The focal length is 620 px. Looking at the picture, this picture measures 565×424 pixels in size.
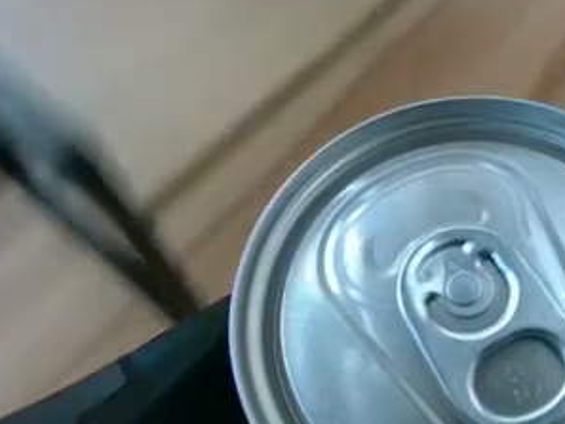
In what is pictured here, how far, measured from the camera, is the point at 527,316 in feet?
0.230

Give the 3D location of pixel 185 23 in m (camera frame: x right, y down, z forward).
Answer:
(-0.033, -0.066, 0.227)

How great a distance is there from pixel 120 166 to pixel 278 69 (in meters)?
0.059

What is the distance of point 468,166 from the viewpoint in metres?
0.083

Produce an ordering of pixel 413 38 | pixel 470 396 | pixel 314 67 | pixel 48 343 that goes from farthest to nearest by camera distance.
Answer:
1. pixel 413 38
2. pixel 48 343
3. pixel 314 67
4. pixel 470 396

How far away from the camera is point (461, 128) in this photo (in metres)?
0.086

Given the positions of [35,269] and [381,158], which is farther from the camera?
[35,269]

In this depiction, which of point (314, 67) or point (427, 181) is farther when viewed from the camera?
point (314, 67)

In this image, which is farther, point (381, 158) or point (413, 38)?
point (413, 38)

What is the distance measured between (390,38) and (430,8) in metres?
0.041

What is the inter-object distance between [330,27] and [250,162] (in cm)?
16.2

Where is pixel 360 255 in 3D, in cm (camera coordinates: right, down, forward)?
(1.0, 0.6, 8.1)

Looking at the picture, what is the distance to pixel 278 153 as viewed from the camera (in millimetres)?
372

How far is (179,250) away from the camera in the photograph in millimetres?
350

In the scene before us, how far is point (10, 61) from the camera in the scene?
228 millimetres

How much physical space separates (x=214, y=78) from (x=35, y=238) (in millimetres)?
198

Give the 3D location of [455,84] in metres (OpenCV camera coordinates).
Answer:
(0.110, -0.081, 0.379)

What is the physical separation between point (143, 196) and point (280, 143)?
0.630 ft

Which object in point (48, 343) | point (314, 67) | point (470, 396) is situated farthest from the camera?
point (48, 343)

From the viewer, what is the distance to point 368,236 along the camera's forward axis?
8.2 centimetres

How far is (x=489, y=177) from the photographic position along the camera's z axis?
8.1 cm

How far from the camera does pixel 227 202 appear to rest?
360mm
